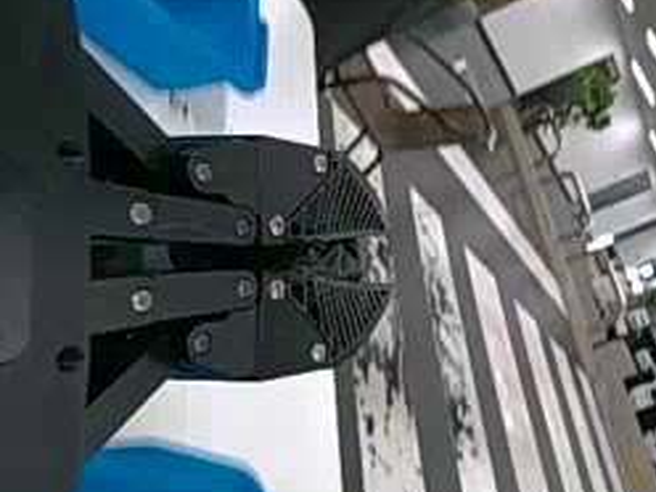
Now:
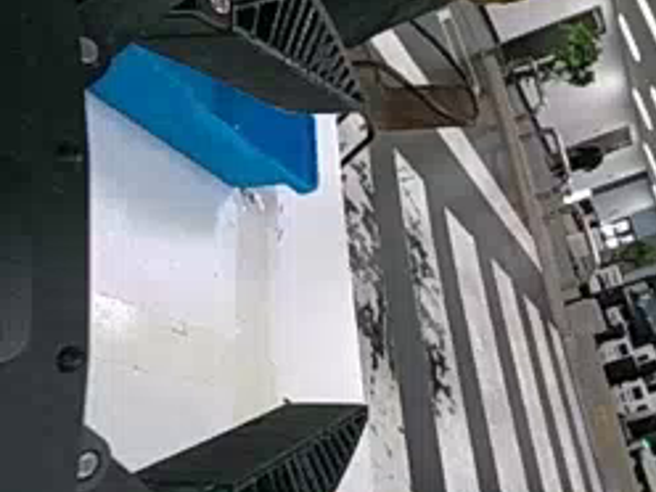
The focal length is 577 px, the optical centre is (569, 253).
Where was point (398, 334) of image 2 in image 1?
[414, 371]
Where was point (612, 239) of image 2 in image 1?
[637, 284]
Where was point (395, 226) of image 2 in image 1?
[412, 260]
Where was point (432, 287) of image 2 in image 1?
[452, 324]
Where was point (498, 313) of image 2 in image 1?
[523, 354]
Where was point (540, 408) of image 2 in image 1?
[571, 454]
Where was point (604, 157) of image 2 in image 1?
[625, 202]
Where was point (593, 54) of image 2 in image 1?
[609, 97]
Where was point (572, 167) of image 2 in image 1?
[593, 212]
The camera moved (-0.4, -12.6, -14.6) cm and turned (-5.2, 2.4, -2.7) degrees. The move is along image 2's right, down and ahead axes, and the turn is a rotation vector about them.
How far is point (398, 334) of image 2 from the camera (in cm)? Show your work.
Match in image 1: (414, 371)
Lens distortion: small
Corrected for the turn = (414, 371) rotated by (5.2, -2.4, 2.7) degrees = (386, 310)
Parallax in y = 310 - 334 = -24 px
Pixels from centre = 310 - 253 = 57 px
Depth = (focal length * move down - pixels from centre * move ahead) / parallax = (577 * (-12.6) - 57 * (-14.6)) / (-24) = (-7270.2 - (-832.2)) / (-24) = -6438 / (-24) = 268.2 cm
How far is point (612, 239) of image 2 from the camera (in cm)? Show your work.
Match in image 1: (637, 284)
Lens distortion: small
Corrected for the turn = (637, 284) rotated by (5.2, -2.4, 2.7) degrees = (612, 234)
Parallax in y = 234 - 239 = -5 px, too small to triangulate
Depth by eye: about 764.9 cm
